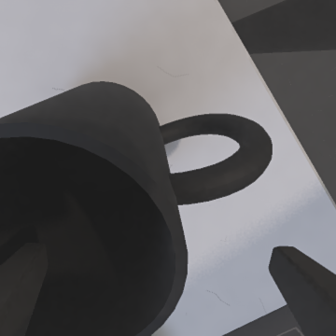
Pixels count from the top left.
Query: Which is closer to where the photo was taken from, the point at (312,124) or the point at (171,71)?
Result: point at (171,71)
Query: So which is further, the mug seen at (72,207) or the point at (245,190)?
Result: point at (245,190)
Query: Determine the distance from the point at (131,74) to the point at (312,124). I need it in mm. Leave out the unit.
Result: 1090
